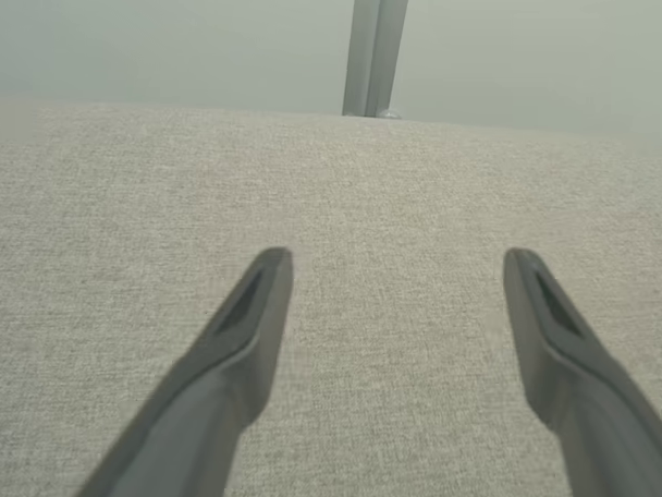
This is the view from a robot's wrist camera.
pixel column 434, row 83 vs pixel column 136, row 129 farther ... pixel column 434, row 83
pixel column 299, row 140 vs pixel column 368, row 426 farther ... pixel column 299, row 140
pixel column 215, row 210 vs pixel column 34, row 320 farther ... pixel column 215, row 210
direct distance pixel column 299, row 140–pixel column 215, row 210 (inches) ... 4.0
pixel column 351, row 356 depth value (inches) ... 8.2
